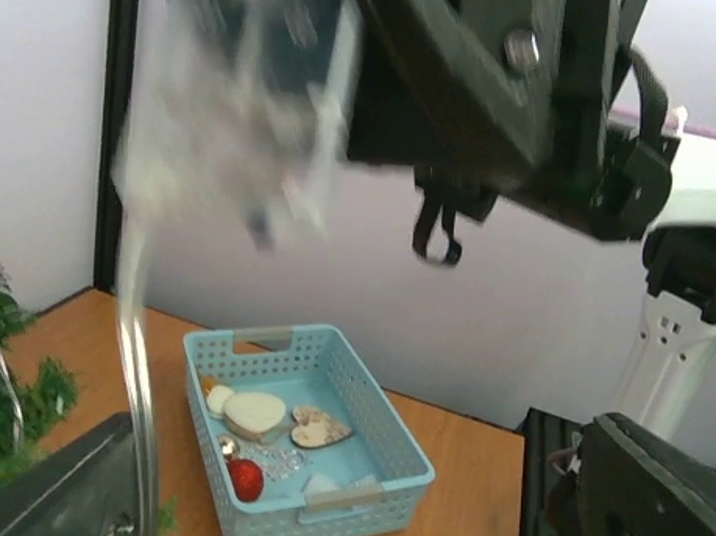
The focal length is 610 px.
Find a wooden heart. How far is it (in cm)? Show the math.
Pixel: (319, 430)
Edge pixels: (297, 426), (347, 426)
Apparent size = 347 - 297 = 50 px
Actual size ≈ 6.3 cm
Distance from the camera = focal length * actual size / apparent size = 610 * 6.3 / 50 = 76.9 cm
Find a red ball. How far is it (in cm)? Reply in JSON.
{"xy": [245, 471], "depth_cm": 62.0}
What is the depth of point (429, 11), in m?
0.102
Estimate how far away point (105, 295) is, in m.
0.972
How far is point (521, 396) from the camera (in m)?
0.901
